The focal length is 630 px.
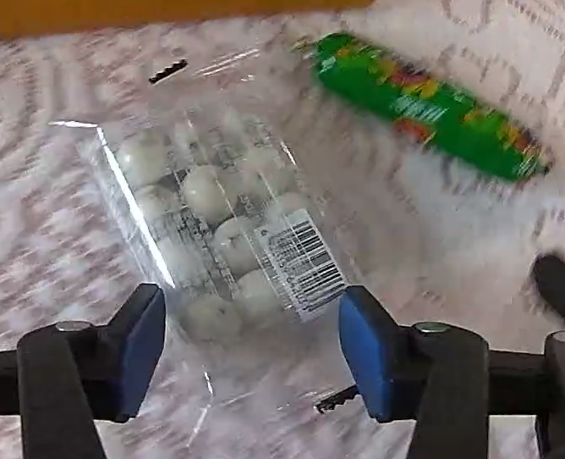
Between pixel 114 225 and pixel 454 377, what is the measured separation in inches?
4.10

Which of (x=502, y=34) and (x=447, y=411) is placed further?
(x=502, y=34)

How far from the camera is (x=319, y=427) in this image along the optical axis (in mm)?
159

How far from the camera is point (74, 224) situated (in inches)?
6.35

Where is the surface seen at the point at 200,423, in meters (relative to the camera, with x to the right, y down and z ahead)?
(-0.020, 0.049, 0.153)

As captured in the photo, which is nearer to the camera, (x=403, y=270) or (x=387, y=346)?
(x=387, y=346)

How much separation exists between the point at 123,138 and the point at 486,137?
0.105 m

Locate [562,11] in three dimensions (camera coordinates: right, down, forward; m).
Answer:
(0.120, -0.089, 0.237)

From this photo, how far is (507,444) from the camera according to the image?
0.165 m

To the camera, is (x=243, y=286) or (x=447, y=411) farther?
(x=243, y=286)

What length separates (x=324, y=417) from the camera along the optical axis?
160 mm

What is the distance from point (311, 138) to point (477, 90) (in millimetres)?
67

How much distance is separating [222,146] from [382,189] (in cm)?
5.1

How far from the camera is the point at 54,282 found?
0.155m

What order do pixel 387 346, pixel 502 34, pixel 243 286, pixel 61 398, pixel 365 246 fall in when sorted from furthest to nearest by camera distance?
pixel 502 34 → pixel 365 246 → pixel 243 286 → pixel 387 346 → pixel 61 398

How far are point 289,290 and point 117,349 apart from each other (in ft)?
0.208

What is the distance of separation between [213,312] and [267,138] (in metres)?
0.051

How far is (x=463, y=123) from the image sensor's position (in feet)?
0.583

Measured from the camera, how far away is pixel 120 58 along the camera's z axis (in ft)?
0.591

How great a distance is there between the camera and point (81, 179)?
0.543 feet

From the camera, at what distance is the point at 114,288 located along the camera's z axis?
15.8 centimetres

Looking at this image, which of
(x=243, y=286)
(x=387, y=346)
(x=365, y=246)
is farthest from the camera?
(x=365, y=246)

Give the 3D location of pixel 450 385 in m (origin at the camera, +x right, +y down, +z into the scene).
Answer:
(0.024, 0.023, 0.088)
